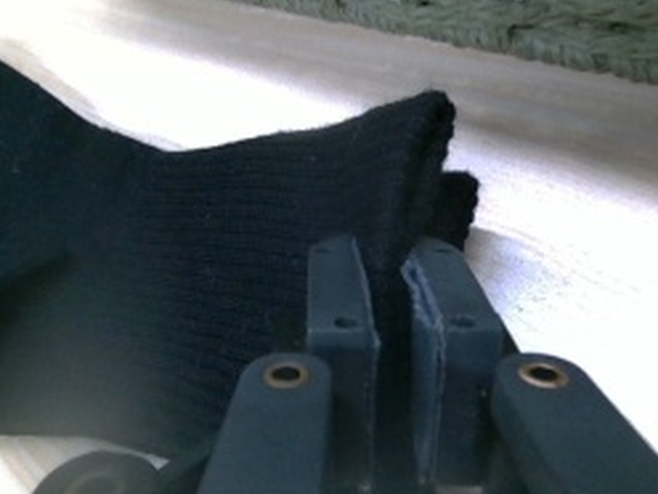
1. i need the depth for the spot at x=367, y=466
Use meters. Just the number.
0.076
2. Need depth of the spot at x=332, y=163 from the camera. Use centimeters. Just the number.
12.5
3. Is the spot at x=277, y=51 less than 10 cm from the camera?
no
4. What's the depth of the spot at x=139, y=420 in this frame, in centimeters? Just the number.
12.6
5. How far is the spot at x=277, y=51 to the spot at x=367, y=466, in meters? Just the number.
0.134
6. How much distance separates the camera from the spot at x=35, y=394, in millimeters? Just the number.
147
